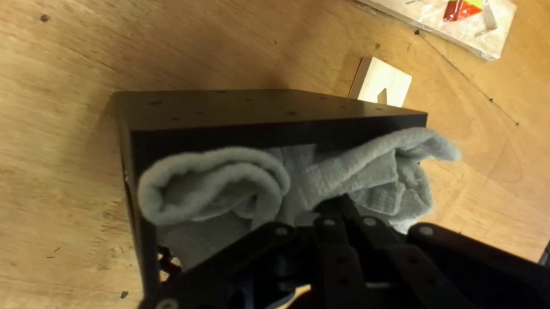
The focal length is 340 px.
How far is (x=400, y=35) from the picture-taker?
31.6cm

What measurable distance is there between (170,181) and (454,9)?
12.01 inches

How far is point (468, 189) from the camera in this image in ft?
1.386

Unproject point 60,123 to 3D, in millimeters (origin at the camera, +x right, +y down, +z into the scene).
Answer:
(-135, -20, 213)

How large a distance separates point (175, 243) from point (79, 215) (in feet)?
0.362

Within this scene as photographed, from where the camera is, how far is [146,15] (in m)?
0.220

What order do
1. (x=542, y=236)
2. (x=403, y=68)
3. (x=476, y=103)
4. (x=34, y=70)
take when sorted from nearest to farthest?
(x=34, y=70) < (x=403, y=68) < (x=476, y=103) < (x=542, y=236)

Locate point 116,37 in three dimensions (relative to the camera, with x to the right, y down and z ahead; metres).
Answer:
(-0.100, -0.074, 0.215)

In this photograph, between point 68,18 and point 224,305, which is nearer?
point 224,305

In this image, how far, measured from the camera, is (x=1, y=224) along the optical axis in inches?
8.37

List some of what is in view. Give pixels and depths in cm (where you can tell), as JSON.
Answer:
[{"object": "roll", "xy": [213, 186], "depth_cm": 11.5}, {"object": "soft off-white fabric cloth", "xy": [297, 179]}]

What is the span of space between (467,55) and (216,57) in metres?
0.269

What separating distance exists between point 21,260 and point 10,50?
0.441 ft

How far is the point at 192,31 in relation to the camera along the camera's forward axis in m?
0.235

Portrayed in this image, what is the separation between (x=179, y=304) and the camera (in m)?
0.085

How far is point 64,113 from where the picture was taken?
0.213m

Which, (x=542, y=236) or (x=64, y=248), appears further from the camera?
(x=542, y=236)

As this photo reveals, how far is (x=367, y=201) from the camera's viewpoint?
0.551 ft
